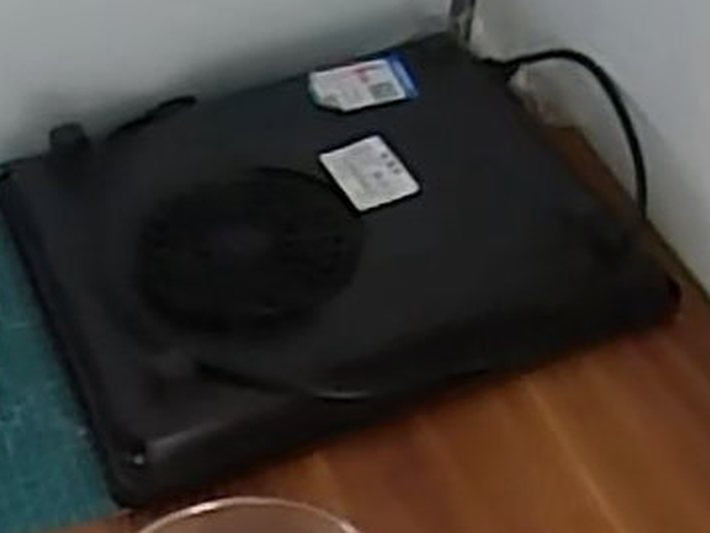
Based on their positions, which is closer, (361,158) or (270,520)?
(270,520)

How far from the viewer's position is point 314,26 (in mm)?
919

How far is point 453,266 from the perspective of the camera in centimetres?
76.8

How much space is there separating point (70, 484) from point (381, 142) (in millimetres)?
277

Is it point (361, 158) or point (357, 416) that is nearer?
point (357, 416)

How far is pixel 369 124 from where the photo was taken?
85.3 centimetres

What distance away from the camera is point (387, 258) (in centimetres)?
76.7

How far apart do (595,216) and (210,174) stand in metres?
0.23

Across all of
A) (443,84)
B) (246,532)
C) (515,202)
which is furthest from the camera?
(443,84)

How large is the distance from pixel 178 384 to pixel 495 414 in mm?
170

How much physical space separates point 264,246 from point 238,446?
117mm

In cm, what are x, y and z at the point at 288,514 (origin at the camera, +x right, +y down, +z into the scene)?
(-3.4, 12.4, 69.3)

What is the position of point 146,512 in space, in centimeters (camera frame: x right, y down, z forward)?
(-10.7, 12.6, 70.6)

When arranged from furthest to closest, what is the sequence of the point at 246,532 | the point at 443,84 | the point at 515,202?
1. the point at 443,84
2. the point at 515,202
3. the point at 246,532

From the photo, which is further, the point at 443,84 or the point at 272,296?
the point at 443,84

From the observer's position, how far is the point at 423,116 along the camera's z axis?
0.87 m

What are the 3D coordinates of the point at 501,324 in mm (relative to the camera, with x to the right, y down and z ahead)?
(80, 32, 755)

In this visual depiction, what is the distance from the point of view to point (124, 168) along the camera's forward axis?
85.0cm

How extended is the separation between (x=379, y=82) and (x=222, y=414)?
10.32 inches

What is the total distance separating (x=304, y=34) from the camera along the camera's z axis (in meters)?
0.92

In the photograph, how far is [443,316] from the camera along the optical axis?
753 millimetres

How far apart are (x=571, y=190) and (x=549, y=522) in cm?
19.5

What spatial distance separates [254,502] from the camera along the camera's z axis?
70.2 centimetres
